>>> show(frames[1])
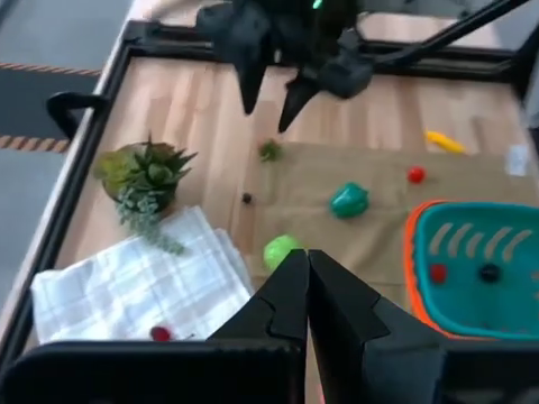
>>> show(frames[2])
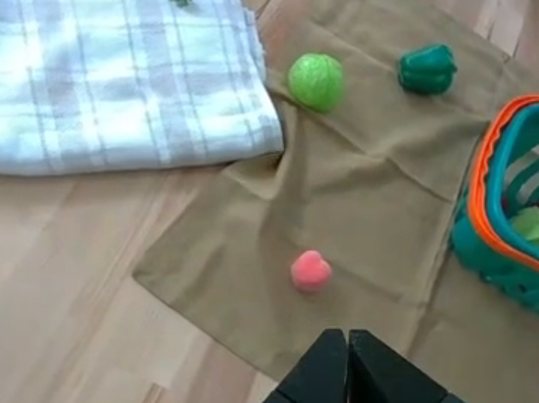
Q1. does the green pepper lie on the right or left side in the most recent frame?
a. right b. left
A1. a

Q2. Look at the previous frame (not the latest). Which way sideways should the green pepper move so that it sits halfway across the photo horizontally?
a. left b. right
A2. a

